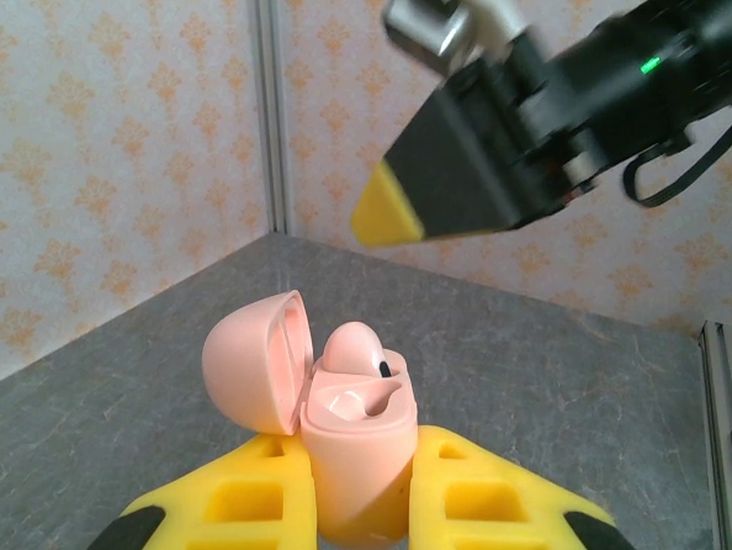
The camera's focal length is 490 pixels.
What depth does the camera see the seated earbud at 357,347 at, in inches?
3.8 inches
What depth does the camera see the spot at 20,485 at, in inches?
16.7 inches
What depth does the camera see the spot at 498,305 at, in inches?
27.7 inches
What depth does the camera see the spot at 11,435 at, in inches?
18.7 inches
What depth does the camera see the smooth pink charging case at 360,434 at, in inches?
3.1 inches
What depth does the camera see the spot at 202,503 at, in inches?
2.7 inches
